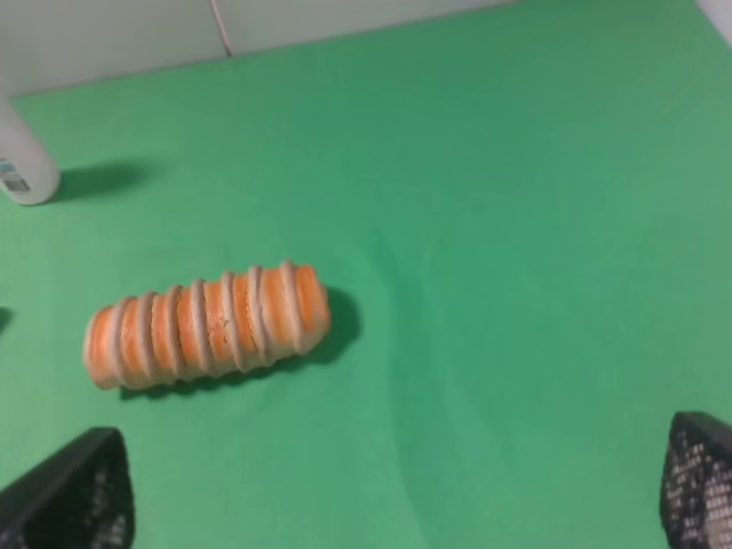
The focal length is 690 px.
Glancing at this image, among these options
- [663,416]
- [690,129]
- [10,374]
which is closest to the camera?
[663,416]

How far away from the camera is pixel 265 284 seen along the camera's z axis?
1.322ft

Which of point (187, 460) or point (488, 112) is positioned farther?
point (488, 112)

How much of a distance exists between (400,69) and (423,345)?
0.969 ft

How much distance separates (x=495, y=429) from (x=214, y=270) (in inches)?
8.65

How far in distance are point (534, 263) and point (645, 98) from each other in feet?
0.64

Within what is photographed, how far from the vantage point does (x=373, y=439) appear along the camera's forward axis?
38.3cm

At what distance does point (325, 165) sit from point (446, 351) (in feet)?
0.65

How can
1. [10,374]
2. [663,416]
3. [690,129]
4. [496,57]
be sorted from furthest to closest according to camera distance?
[496,57] → [690,129] → [10,374] → [663,416]

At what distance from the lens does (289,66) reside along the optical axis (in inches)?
24.93

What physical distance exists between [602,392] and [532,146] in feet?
0.70

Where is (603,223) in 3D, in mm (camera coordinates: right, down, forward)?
(156, -35, 467)

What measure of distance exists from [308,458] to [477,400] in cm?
9.9

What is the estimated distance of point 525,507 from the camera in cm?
34.9

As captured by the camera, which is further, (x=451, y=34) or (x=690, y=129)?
(x=451, y=34)

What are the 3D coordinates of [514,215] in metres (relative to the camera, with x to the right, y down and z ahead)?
(0.100, -0.042, 0.482)

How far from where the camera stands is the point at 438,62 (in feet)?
2.01

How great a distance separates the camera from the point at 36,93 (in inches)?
25.60

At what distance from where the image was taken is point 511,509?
1.146 ft

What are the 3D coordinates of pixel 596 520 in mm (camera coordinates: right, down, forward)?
(110, 119, 341)

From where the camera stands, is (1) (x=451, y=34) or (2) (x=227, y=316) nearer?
(2) (x=227, y=316)

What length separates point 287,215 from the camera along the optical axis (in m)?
0.51

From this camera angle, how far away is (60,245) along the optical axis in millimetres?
514
